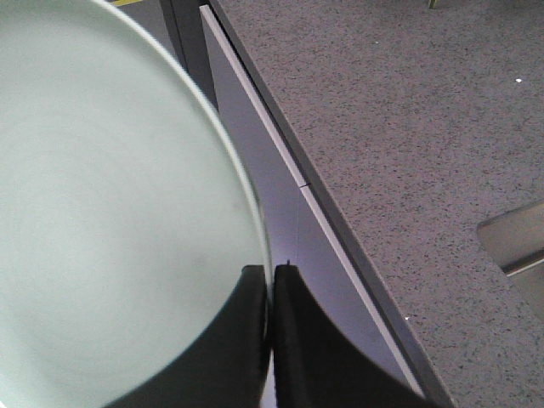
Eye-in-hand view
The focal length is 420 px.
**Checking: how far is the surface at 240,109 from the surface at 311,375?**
Approx. 0.691 metres

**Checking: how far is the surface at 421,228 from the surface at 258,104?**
Approx. 0.316 metres

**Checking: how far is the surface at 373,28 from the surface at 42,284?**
Approx. 0.581 metres

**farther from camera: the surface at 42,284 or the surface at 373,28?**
The surface at 373,28

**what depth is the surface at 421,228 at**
Approx. 0.426 metres

